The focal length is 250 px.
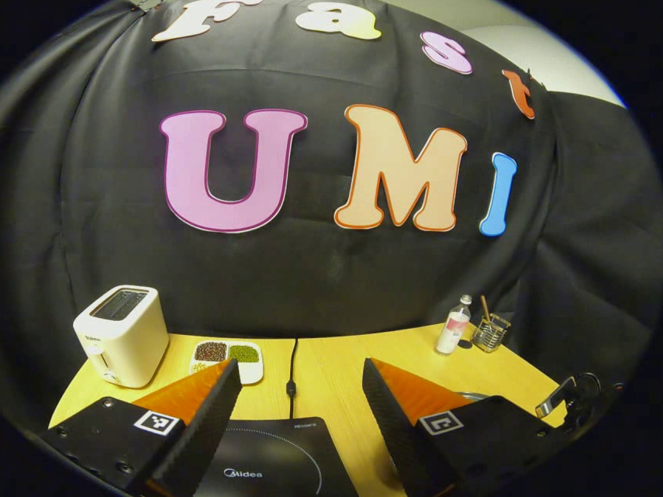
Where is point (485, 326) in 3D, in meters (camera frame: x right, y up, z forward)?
(0.486, -0.264, 0.625)

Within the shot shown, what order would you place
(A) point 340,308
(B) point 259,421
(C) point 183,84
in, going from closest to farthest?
(B) point 259,421, (C) point 183,84, (A) point 340,308

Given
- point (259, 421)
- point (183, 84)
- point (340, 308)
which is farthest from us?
point (340, 308)

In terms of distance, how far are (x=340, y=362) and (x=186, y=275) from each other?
1.384 ft

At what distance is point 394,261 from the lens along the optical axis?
61.9cm

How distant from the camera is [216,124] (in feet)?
1.353

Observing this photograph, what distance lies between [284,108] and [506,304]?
1145 mm

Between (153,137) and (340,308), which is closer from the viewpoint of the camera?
(153,137)

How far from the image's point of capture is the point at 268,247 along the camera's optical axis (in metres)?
0.518

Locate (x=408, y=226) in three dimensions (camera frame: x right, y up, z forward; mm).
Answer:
(193, 64, 599)

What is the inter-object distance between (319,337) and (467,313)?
15.81 inches

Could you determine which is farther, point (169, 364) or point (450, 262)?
point (450, 262)

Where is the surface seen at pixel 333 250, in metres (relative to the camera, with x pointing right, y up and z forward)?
(0.006, -0.006, 0.563)

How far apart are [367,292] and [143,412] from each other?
59.9 cm

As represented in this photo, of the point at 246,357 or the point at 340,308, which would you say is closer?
the point at 246,357

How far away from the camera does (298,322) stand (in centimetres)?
59.4

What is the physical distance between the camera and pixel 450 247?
2.183 feet

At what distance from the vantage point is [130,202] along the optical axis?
15.68 inches

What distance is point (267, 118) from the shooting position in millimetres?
435

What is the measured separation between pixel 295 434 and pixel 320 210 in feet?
1.575

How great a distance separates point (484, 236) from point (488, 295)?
11.05 inches

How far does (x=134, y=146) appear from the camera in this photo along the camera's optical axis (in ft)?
1.202

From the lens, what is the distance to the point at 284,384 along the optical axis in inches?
16.55
